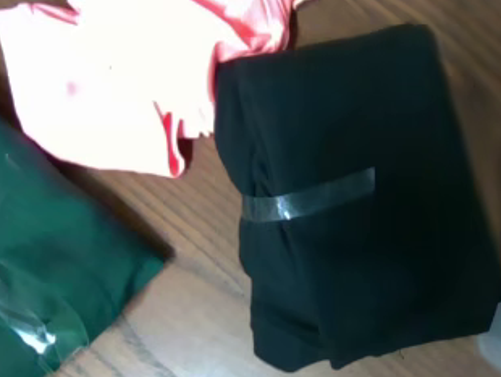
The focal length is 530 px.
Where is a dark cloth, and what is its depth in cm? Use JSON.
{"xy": [374, 272], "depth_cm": 26.7}
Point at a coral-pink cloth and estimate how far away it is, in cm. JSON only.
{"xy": [112, 60], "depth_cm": 29.0}
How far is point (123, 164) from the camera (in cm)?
29.8
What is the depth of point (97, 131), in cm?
29.0
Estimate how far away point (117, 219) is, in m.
0.31
